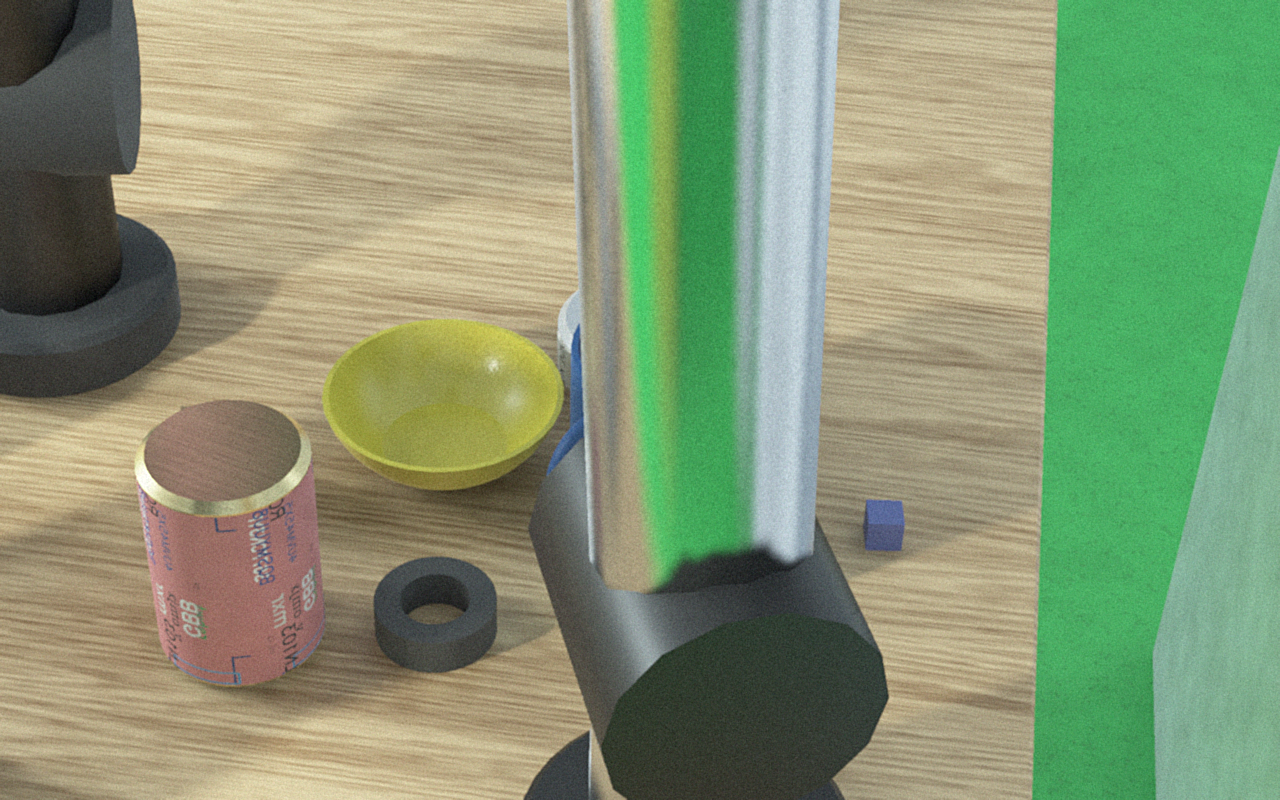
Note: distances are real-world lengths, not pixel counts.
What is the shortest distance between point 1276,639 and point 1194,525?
44.4 centimetres

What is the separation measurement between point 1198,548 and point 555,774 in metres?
1.132

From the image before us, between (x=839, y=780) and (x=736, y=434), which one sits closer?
(x=736, y=434)

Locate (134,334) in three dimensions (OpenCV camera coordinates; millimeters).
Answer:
(-257, -33, 1145)

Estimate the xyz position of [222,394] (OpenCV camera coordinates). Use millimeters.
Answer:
(-213, -3, 1153)

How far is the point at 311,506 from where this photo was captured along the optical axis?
38.02 inches

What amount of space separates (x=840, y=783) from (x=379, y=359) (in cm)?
33.3

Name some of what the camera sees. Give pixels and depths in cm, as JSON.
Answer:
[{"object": "bowl", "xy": [443, 402], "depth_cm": 114.6}]

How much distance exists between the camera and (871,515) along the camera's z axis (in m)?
1.071

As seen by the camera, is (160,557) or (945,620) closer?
(160,557)

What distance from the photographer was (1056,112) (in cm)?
286.2

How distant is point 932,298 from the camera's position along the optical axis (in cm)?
123.4

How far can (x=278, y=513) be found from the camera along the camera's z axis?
940 millimetres

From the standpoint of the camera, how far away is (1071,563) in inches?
87.46

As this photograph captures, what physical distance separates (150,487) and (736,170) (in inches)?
15.06

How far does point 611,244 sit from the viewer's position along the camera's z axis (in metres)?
0.680

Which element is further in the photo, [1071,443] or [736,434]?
[1071,443]

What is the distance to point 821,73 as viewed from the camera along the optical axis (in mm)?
649
